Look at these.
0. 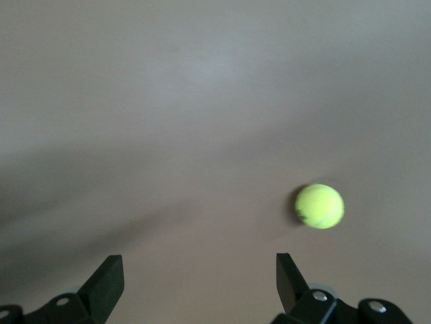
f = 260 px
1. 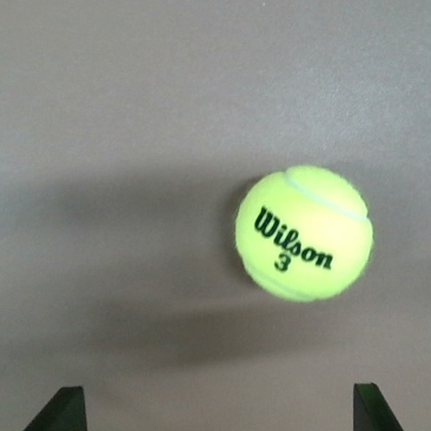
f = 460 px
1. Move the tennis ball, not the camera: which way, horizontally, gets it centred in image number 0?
Left
